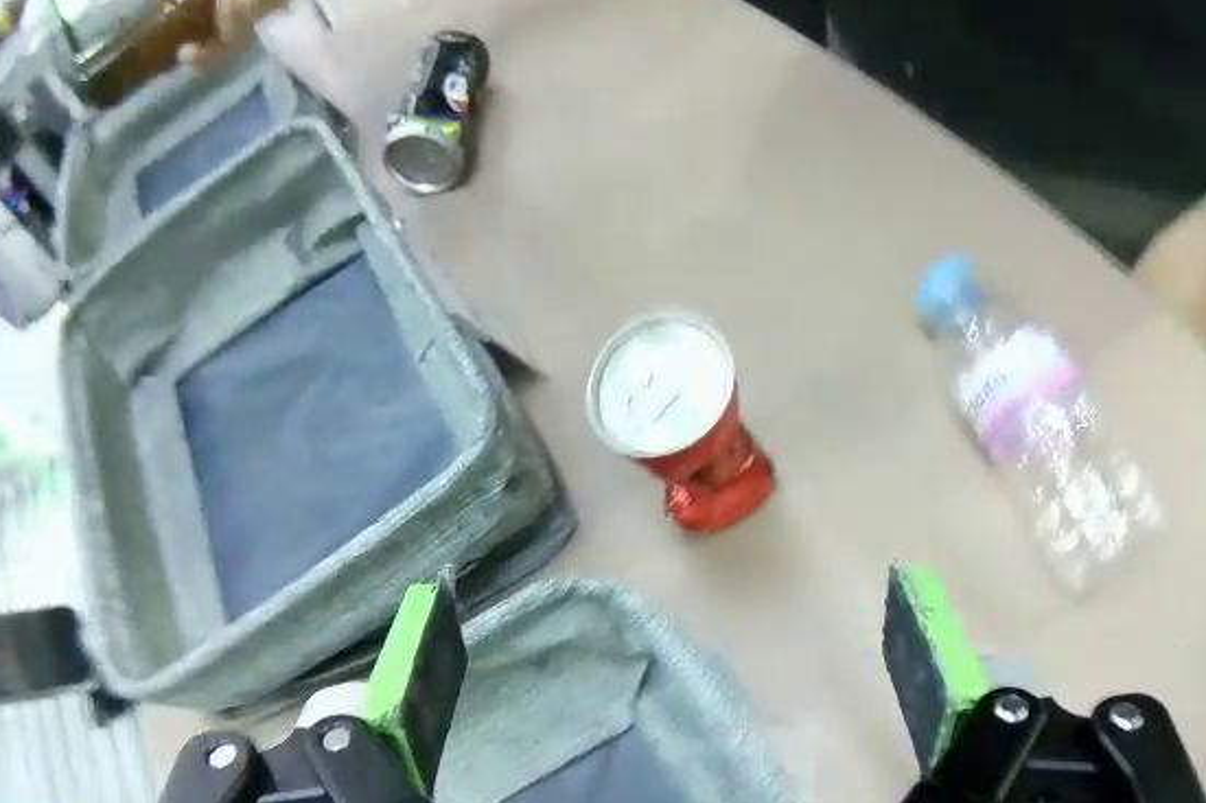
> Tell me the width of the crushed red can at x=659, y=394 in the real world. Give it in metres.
roughly 0.045 m
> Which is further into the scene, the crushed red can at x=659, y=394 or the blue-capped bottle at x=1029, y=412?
the blue-capped bottle
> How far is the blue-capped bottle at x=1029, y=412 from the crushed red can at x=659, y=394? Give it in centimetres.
roughly 16.6 cm
